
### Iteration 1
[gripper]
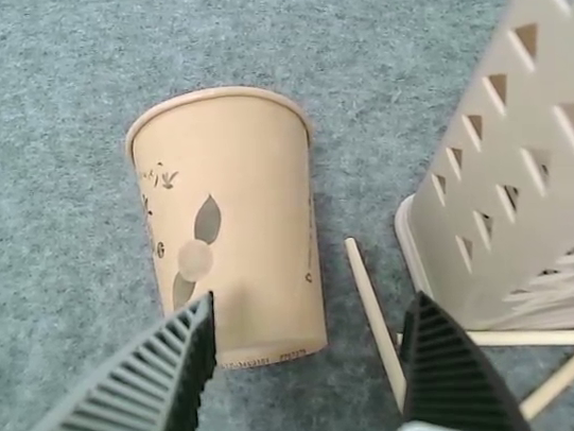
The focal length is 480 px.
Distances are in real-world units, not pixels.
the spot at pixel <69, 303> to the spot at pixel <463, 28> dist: 9.5 inches
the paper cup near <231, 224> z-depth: 6.1 inches

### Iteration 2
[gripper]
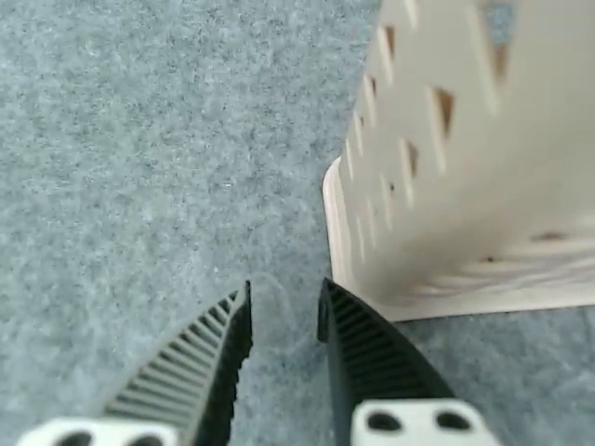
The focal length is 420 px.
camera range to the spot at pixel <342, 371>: 3.6 inches
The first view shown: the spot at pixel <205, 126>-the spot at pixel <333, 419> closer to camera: the spot at pixel <205, 126>
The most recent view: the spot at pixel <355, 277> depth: 5.4 inches

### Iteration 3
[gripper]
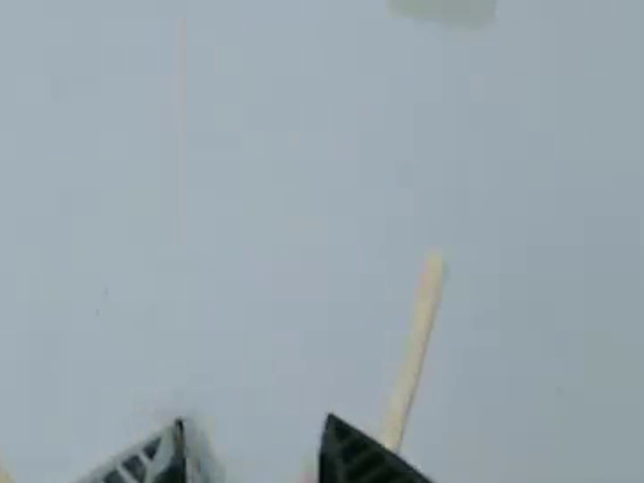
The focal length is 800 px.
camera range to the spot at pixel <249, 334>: 16.6 inches
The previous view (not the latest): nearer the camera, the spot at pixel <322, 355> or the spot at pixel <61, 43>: the spot at pixel <322, 355>
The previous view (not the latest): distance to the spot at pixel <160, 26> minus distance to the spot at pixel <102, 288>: 1.0 inches
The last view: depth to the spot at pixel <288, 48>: 15.1 inches
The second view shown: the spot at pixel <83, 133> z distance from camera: 6.8 inches
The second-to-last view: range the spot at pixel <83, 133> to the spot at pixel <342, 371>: 5.6 inches
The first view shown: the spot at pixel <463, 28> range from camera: 10.5 inches
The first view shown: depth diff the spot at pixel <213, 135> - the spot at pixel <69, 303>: -1.7 inches
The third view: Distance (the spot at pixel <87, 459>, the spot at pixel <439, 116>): 10.0 inches
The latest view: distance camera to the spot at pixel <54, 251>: 14.8 inches
